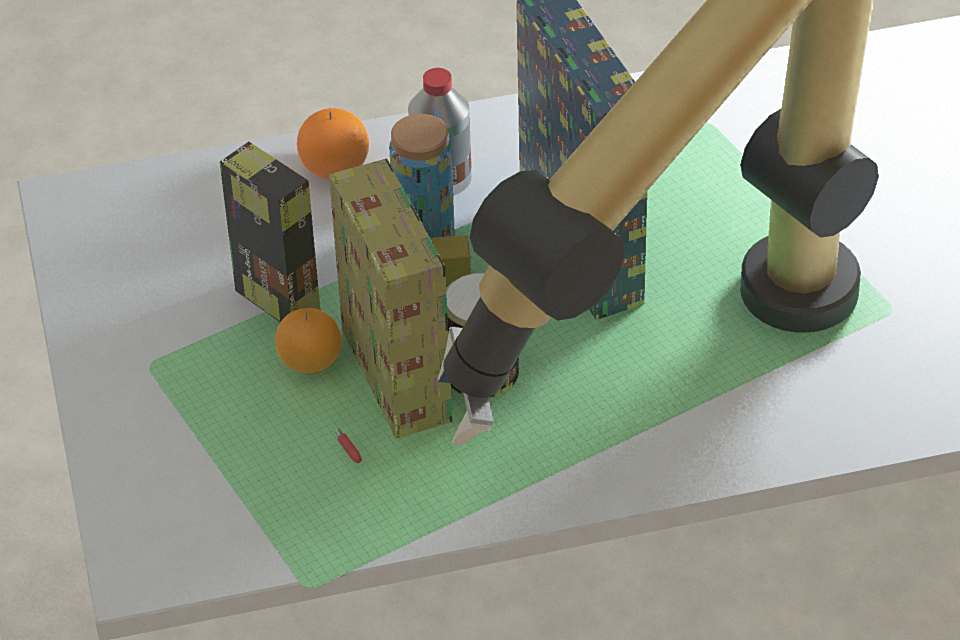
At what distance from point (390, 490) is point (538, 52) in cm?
45.4

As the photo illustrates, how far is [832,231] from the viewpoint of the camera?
2.77m

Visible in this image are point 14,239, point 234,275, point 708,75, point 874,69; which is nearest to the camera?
point 708,75

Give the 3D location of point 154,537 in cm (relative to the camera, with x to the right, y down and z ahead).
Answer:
(-31.0, 20.7, 269.1)

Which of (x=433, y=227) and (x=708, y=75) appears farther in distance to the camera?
(x=433, y=227)

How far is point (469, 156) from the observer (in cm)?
299.3

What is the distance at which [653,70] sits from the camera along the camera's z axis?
2477 mm

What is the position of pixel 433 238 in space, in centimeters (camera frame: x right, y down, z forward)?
(-4.8, -8.4, 290.2)

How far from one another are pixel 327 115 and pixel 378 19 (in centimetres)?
134.6

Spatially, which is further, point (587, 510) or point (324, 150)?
point (324, 150)

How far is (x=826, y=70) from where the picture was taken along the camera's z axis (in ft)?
8.66

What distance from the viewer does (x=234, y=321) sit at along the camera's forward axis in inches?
113.61

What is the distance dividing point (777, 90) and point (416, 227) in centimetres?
61.6

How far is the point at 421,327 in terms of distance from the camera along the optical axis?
2671mm

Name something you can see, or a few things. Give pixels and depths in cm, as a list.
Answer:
- jar (425,170): 284.8 cm
- box (269,232): 279.1 cm

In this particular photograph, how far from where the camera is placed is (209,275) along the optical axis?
115.45 inches

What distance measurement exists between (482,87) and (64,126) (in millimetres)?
620

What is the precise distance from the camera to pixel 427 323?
2.67 meters
